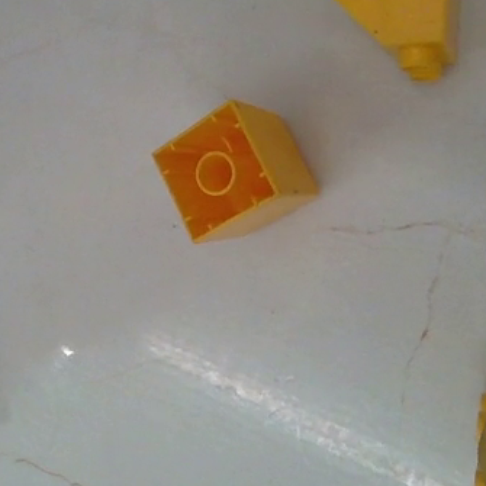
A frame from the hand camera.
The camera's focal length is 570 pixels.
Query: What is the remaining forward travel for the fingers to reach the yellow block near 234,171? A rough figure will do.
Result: 3 in
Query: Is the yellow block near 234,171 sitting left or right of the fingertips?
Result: Right
